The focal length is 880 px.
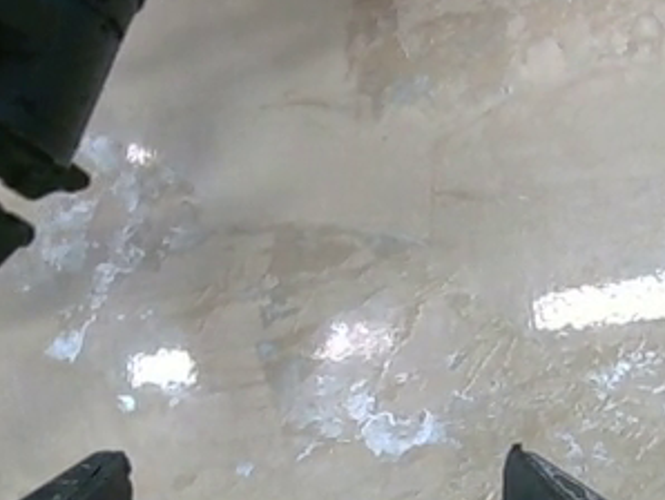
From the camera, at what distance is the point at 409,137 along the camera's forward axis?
38.5 cm

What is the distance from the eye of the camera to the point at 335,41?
410 millimetres

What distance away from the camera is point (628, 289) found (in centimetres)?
33.6

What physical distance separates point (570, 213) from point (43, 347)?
26.2 cm

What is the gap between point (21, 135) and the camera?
27.7 centimetres

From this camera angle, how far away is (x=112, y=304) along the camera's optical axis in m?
0.427

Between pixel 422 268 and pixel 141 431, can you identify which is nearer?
pixel 422 268

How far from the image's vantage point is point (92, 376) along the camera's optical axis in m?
0.423

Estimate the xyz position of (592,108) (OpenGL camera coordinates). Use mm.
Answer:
(103, 55, -357)

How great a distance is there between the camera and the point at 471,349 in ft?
1.161

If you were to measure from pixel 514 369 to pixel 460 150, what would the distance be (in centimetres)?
9.4

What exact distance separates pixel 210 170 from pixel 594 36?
178mm

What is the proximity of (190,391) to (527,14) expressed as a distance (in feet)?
0.716

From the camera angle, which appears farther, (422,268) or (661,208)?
(422,268)

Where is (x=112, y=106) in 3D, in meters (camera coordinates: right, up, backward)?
(-0.111, 0.071, -0.453)

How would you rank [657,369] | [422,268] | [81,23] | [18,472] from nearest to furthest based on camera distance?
[81,23], [657,369], [422,268], [18,472]

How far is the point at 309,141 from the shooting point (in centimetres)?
40.4

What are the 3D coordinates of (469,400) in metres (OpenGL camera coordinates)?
(0.055, -0.061, -0.349)

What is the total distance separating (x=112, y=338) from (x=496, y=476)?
196 millimetres

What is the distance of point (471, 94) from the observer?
378mm

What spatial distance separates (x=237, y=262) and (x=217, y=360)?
4.6cm

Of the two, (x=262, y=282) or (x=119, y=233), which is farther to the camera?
(x=119, y=233)

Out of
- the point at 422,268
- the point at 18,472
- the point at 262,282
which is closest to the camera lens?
the point at 422,268
